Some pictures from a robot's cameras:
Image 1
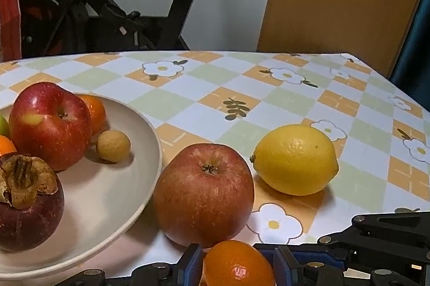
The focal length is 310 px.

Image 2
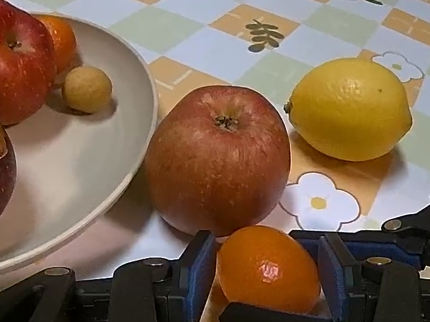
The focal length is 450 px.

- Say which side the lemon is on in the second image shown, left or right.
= right
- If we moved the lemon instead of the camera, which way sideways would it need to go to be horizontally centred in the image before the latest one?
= left
